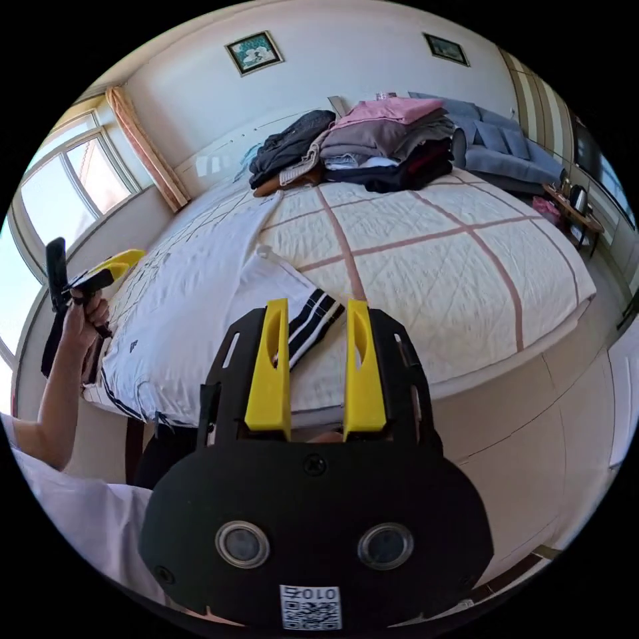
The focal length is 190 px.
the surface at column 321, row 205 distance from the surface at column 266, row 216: 13.1 cm
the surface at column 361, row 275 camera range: 20.5 cm
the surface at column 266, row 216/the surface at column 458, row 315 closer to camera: The surface at column 458, row 315
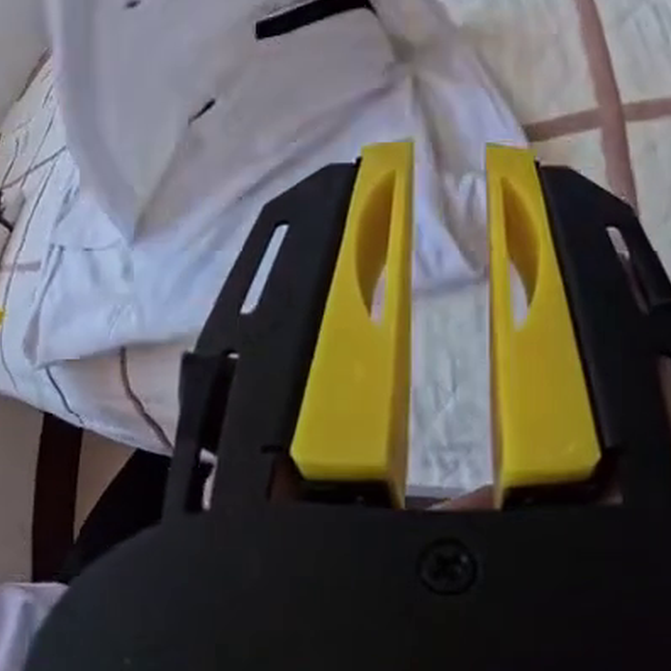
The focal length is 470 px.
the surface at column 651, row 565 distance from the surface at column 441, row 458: 16.9 cm
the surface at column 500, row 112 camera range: 20.4 cm
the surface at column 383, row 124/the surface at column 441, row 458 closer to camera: The surface at column 441, row 458
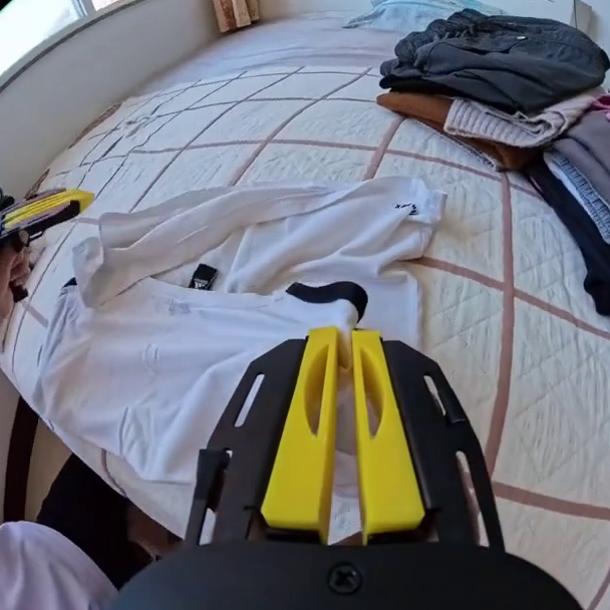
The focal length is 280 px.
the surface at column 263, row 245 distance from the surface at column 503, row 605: 30.5 cm
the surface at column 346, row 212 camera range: 29.0 cm
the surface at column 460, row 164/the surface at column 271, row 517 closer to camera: The surface at column 271, row 517
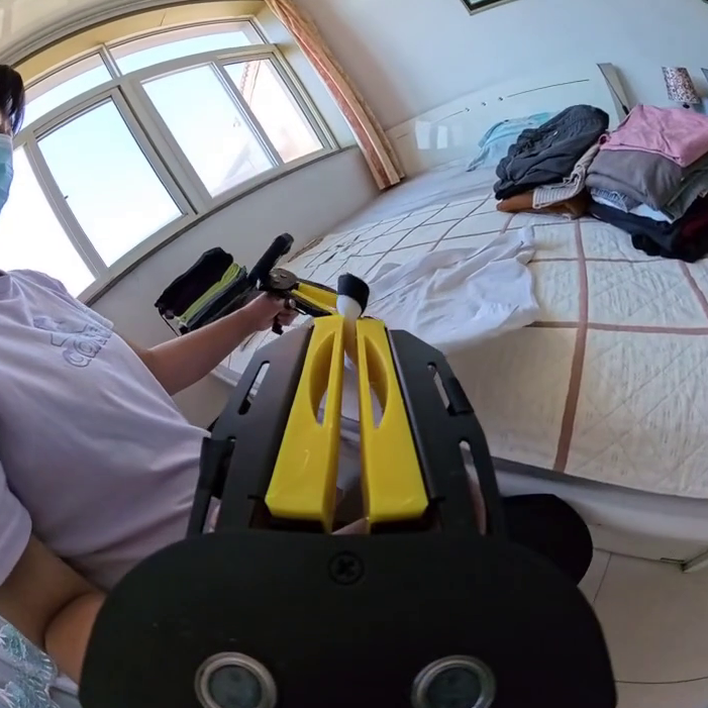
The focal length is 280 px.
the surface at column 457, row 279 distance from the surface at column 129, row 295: 142.4 cm
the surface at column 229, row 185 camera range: 154.3 cm
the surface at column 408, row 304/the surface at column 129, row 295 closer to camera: The surface at column 408, row 304
